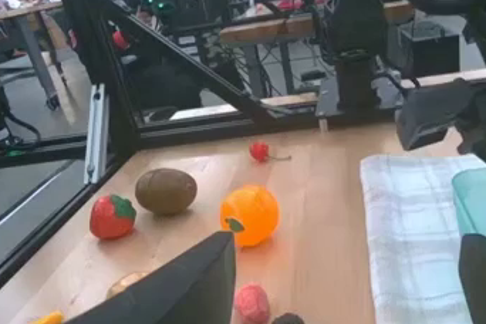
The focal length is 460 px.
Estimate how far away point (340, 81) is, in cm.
63.9
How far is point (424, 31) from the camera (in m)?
2.372
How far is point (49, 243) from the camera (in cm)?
48.4
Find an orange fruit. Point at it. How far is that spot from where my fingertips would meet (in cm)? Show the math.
Where the fingertips would meet: pixel (353, 259), depth ≈ 10.9 cm
Orange fruit: pixel (249, 208), depth ≈ 40.0 cm
Forward = object depth - fingertip depth = 40.0 - 10.9 = 29.1 cm
Right of the fingertips ≈ -6.2 cm
Down from the fingertips ≈ 0.5 cm
Distance = sqrt(forward^2 + right^2 + down^2) = sqrt(29.1^2 + (-6.2)^2 + 0.5^2) = 29.8 cm
